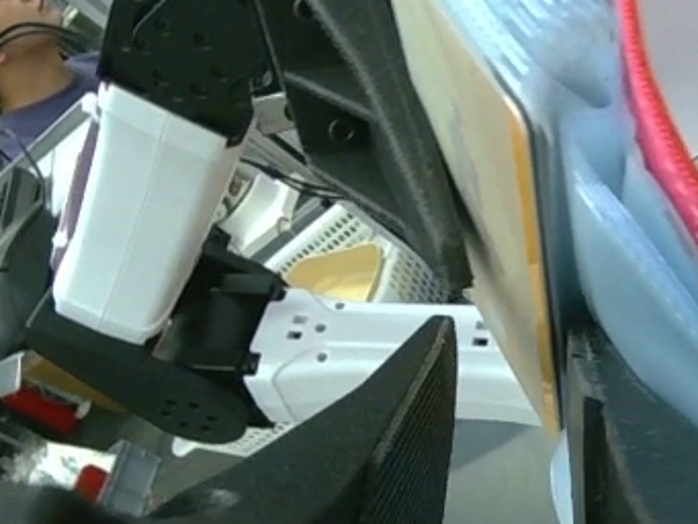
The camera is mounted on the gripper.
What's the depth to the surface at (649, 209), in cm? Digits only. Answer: 9.8
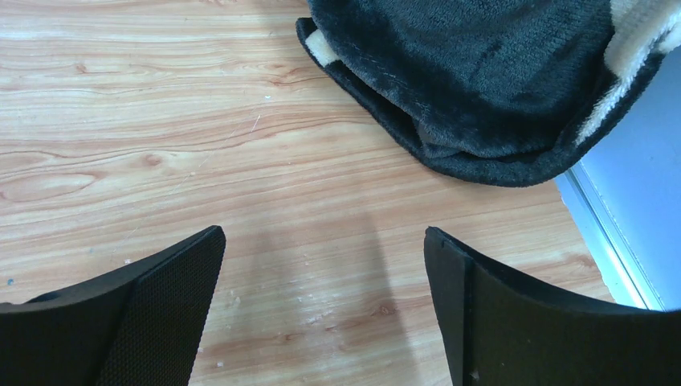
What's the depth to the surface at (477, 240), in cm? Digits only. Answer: 21.5
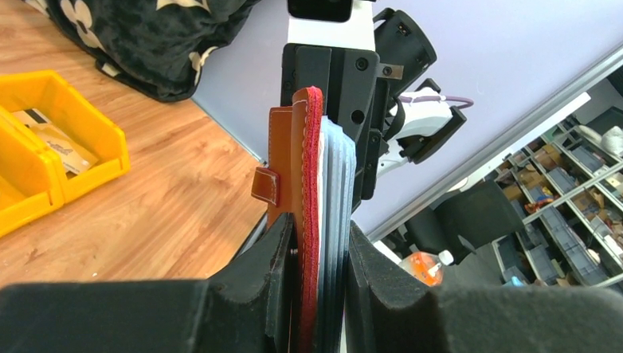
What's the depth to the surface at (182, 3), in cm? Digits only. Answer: 63.7
